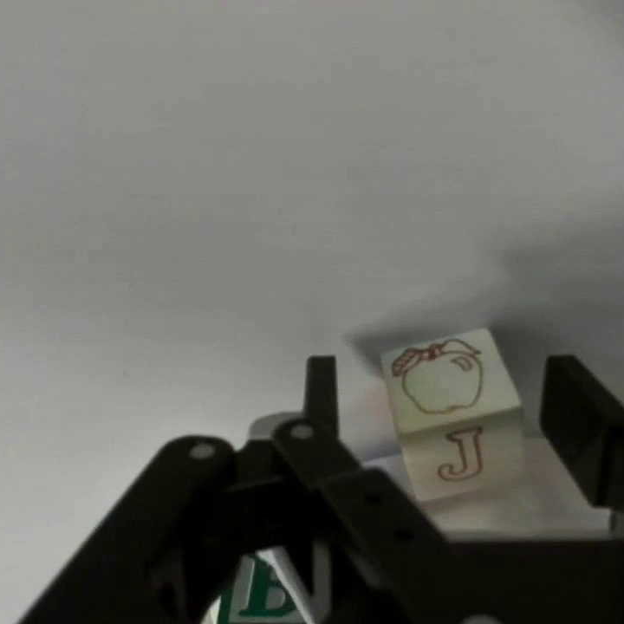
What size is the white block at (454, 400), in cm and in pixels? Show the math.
Actual size ≈ 4.0 cm
Edge pixels: (440, 339), (475, 488)
Size in the image = sqrt((475 - 440)^2 + (488 - 339)^2) = 153 px
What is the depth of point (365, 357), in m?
0.173
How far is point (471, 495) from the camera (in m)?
0.172
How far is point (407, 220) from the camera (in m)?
0.147
